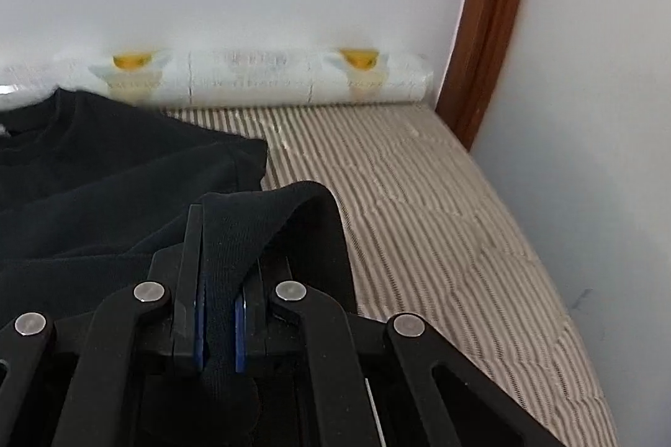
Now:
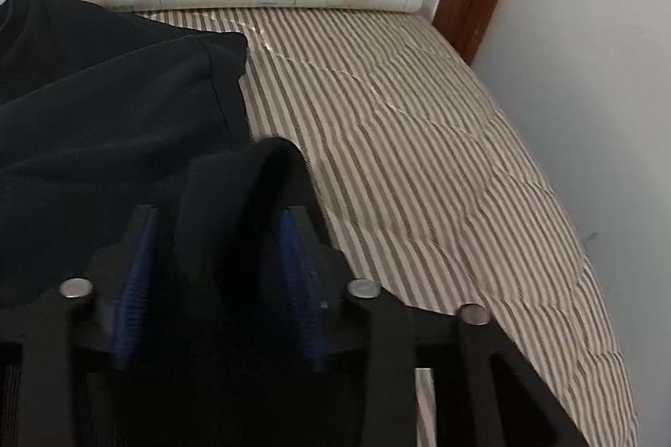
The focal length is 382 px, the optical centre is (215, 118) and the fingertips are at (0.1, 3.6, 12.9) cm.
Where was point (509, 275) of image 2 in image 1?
[489, 337]
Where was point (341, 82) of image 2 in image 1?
[348, 176]
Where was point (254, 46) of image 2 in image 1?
[273, 145]
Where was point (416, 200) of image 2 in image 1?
[409, 279]
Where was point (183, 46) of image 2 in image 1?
[213, 151]
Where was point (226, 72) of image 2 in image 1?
[249, 176]
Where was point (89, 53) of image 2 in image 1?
[130, 153]
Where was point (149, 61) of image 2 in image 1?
[186, 162]
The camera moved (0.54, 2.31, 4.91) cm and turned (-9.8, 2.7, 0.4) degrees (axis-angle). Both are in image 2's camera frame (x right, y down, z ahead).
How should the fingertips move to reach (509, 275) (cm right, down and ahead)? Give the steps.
Match in image 1: (489, 337)
Lens distortion: too large to triangulate
Depth by eye ≈ 16.8 cm
Right of the camera ≈ 18.2 cm
Down from the camera ≈ 9.7 cm
Offset = (right, down, depth) − fingertips = (18.2, 9.7, 16.8) − (0.1, 3.6, 12.9) = (18.1, 6.1, 3.9) cm
Between the fingers? no
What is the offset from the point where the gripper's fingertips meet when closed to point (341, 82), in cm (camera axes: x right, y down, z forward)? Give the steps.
Match in image 1: (348, 176)
Lens distortion: too large to triangulate
Depth by eye ≈ 28.8 cm
Right of the camera ≈ 9.9 cm
Down from the camera ≈ -2.9 cm
Offset = (right, down, depth) − fingertips = (9.9, -2.9, 28.8) − (0.1, 3.6, 12.9) = (9.8, -6.5, 15.9) cm
Between the fingers? no
